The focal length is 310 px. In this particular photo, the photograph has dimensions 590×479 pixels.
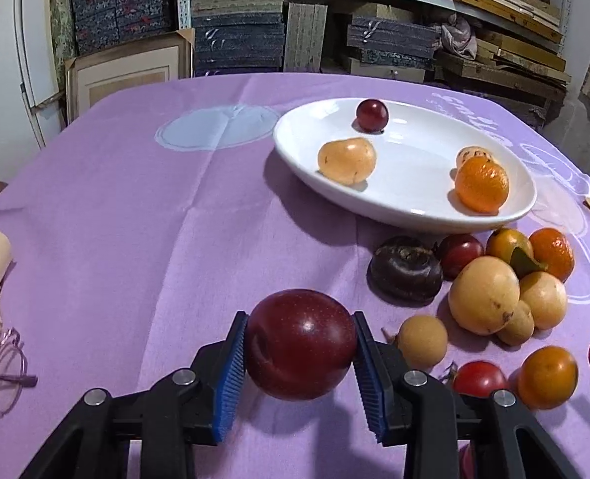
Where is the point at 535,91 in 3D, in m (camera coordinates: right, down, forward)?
(1.198, -0.745, 1.039)

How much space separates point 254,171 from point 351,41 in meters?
1.15

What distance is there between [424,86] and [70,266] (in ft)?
2.39

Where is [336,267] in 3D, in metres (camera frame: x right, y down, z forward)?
(0.027, 0.018, 0.196)

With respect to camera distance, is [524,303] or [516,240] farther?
[516,240]

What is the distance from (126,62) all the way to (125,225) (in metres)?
1.22

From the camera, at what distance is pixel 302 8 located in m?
1.02

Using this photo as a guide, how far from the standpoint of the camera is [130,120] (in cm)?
40.8

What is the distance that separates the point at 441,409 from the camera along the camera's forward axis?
63 mm

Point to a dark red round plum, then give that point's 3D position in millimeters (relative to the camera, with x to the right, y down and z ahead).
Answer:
[300,343], at (2, 31, 88)

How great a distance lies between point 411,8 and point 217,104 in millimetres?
1294

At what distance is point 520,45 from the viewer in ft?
3.07

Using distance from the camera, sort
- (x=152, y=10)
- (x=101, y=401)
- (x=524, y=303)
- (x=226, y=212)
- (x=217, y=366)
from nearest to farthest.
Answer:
(x=101, y=401) < (x=217, y=366) < (x=524, y=303) < (x=226, y=212) < (x=152, y=10)

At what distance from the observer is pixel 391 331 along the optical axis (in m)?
0.16

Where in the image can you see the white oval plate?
(404, 205)

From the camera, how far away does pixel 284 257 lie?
0.20 metres

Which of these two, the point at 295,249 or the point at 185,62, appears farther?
the point at 185,62

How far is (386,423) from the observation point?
64 millimetres

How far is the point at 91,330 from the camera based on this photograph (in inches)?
6.06
